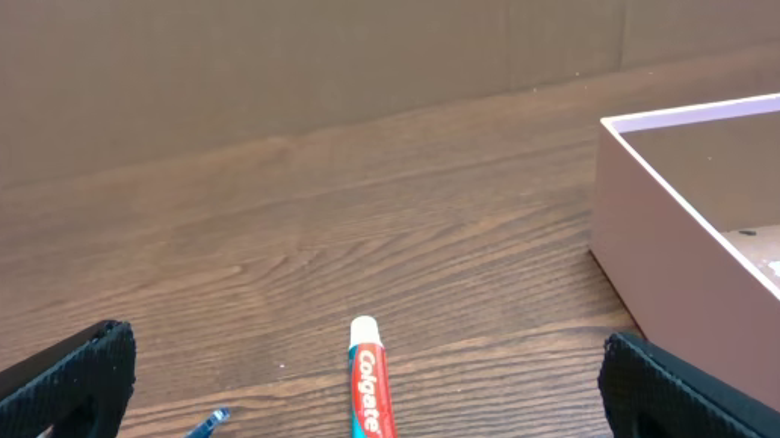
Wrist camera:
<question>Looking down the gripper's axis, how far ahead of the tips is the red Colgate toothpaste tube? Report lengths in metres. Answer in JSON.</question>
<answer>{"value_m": 0.097}</answer>
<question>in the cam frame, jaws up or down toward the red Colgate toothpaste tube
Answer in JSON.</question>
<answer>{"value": "down"}</answer>
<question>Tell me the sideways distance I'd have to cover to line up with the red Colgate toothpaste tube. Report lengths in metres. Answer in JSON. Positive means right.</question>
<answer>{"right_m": 0.004}</answer>
